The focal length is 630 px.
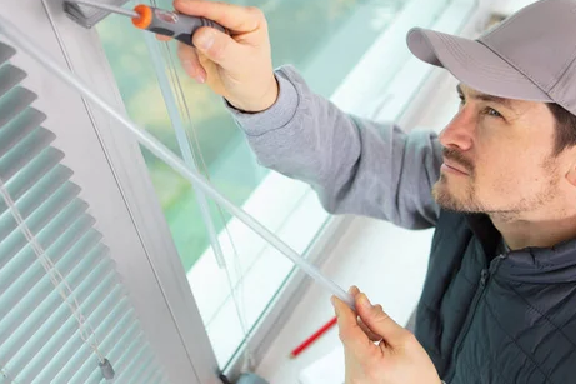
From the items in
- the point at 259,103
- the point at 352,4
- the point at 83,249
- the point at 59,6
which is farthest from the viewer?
the point at 352,4

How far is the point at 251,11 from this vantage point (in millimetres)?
659

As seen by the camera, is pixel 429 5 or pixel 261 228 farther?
pixel 429 5

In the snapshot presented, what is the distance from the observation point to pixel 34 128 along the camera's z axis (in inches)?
20.4

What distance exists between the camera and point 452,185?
2.85 feet

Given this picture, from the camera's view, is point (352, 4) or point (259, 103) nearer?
point (259, 103)

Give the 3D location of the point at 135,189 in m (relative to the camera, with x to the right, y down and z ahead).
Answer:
(-0.16, 0.00, 0.66)

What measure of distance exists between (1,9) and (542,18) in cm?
66

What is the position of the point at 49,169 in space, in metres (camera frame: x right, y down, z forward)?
(-0.21, -0.02, 0.55)

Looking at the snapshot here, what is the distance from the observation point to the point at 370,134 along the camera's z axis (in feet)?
3.25

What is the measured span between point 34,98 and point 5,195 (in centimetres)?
8

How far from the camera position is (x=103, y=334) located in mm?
685

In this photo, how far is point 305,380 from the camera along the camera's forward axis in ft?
3.55

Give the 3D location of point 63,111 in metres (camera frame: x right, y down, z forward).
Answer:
(-0.20, -0.07, 0.55)

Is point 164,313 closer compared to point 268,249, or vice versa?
point 164,313

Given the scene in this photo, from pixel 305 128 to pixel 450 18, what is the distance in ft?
3.16

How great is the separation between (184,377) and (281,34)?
825 mm

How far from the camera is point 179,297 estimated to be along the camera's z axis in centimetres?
81

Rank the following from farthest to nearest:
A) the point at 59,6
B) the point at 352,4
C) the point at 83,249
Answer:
the point at 352,4 > the point at 83,249 > the point at 59,6

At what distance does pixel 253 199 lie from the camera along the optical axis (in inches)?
50.7

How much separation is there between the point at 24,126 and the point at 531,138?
24.2 inches

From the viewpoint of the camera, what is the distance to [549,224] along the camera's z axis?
0.91m

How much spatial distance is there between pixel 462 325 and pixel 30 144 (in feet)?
2.40
